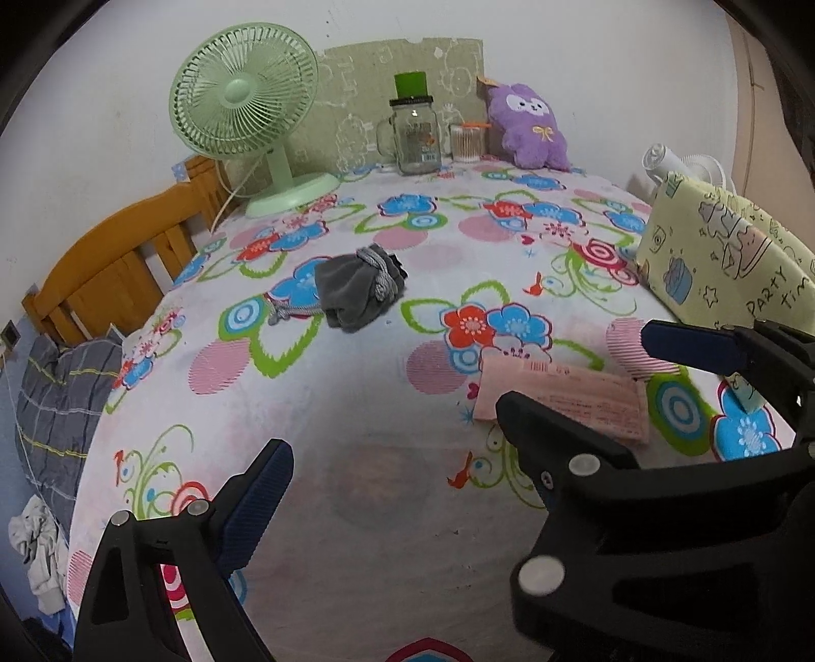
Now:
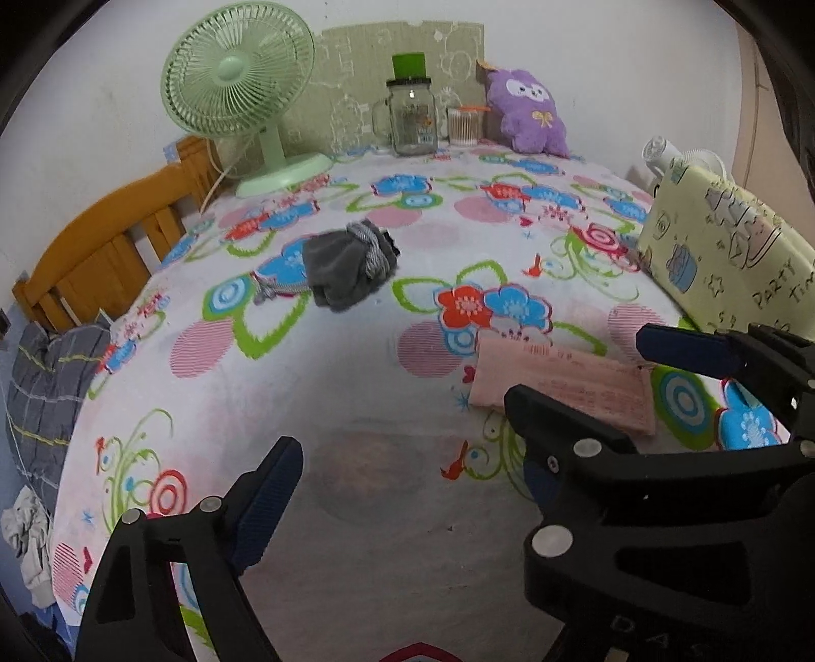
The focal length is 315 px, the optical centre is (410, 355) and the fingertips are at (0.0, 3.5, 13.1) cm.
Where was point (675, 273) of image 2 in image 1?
[671, 285]
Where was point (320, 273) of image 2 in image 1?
[332, 297]
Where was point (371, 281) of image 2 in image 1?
[381, 303]
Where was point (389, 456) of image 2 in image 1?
[400, 467]
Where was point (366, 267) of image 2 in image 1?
[375, 290]
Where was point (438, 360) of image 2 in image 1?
[445, 377]
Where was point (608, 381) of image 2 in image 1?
[605, 394]
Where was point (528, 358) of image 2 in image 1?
[529, 374]
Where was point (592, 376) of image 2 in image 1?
[589, 389]
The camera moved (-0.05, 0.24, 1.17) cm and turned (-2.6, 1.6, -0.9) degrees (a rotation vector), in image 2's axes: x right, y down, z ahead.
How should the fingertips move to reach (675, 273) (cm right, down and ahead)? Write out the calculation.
Match in image 1: (671, 285)
Lens distortion: too large to triangulate
Depth by eye ≈ 16.1 cm
Right of the camera ≈ 19.2 cm
Down from the camera ≈ -6.0 cm
From the fingertips = (right, down, depth) - fingertips = (19.2, -6.0, 16.1) - (0.0, 3.5, 13.1) = (19.2, -9.5, 3.0) cm
Would closing now pinch that exact spot? no
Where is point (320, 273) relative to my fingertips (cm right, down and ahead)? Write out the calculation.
Match in image 1: (332, 297)
Lens distortion: small
With the camera's turn undone = (332, 297) rotated by (2.6, -1.6, 0.9) degrees = (323, 280)
Disparity in y = 280 - 273 = 7 px, too small to triangulate
Depth by eye ≈ 16.9 cm
Right of the camera ≈ -5.2 cm
Down from the camera ≈ -4.7 cm
From the fingertips = (right, down, depth) - fingertips = (-5.2, -4.7, 16.9) - (0.0, 3.5, 13.1) = (-5.2, -8.2, 3.8) cm
Would closing now pinch that exact spot? no
